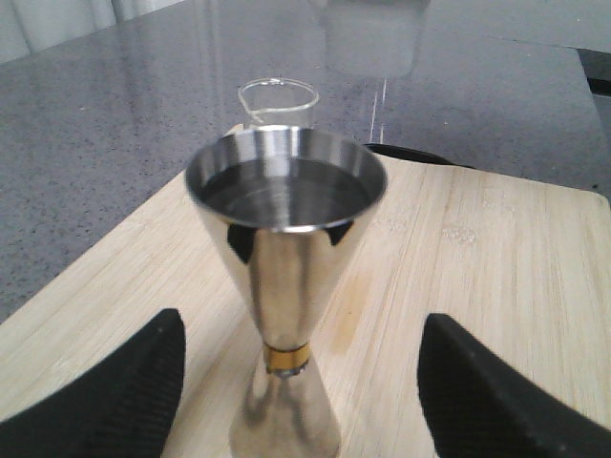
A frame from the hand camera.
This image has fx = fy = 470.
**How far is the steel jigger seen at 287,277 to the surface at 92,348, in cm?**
Straight line: 14.3 centimetres.

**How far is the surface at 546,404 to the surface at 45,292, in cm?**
Straight line: 22.7 centimetres.

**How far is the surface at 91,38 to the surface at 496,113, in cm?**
Straight line: 51.8 centimetres.

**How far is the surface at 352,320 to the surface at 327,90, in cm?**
Straight line: 34.3 centimetres.

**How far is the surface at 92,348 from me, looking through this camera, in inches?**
The surface at 92,348 sits about 8.2 inches away.

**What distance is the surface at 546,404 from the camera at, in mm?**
I'd estimate 78 millimetres.

